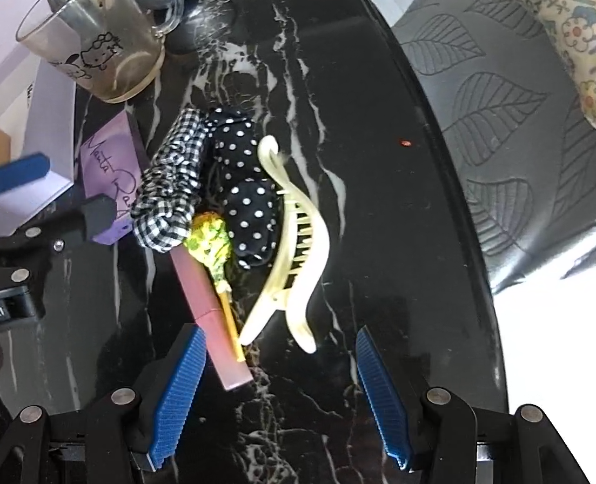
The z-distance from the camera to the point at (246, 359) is 167 mm.
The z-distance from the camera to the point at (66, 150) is 226 mm.
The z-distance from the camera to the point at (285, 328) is 167 mm.
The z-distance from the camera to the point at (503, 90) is 256 mm.
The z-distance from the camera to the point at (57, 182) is 214 mm.
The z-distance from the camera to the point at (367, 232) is 170 mm.
